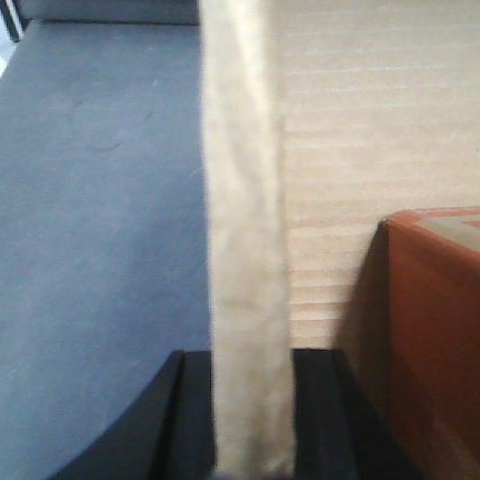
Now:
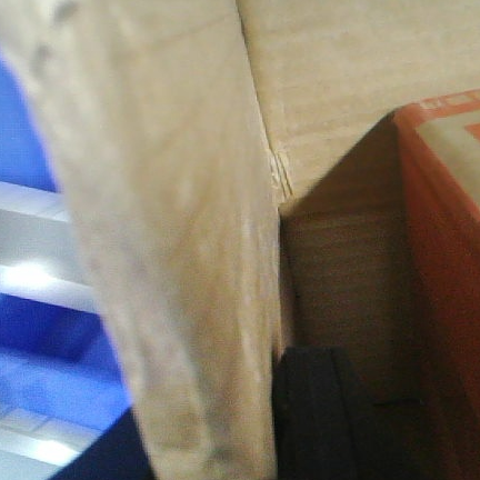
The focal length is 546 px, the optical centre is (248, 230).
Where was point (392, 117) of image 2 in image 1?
[386, 219]
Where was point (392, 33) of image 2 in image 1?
[391, 151]
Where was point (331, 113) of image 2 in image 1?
[331, 213]
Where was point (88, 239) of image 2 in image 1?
moved
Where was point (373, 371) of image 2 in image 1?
out of view
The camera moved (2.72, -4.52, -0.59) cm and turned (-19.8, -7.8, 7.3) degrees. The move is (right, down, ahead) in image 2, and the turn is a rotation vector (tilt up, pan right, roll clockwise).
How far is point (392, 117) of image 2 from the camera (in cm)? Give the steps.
Match in image 1: (386, 219)
Lens distortion: small
Corrected for the turn = (386, 219) rotated by (19.8, 7.8, -7.3) degrees = (468, -10)
Disparity in y = -10 - 117 = -127 px
Pixels from centre = -10 - 230 = -240 px
Depth = (focal length × move down - pixels from centre × move ahead) / disparity = (546 × (-4.52) - (-240) × (-0.59)) / (-127) = (-2467.92 - 141.6) / (-127) = -2609.52 / (-127) = 20.5 cm
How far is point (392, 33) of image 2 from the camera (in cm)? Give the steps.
Match in image 1: (391, 151)
Lens distortion: small
Corrected for the turn = (391, 151) rotated by (19.8, 7.8, -7.3) degrees = (472, -98)
Disparity in y = -98 - 33 = -131 px
Pixels from centre = -98 - 230 = -328 px
Depth = (focal length × move down - pixels from centre × move ahead) / disparity = (546 × (-4.52) - (-328) × (-0.59)) / (-131) = (-2467.92 - 193.52) / (-131) = -2661.44 / (-131) = 20.3 cm
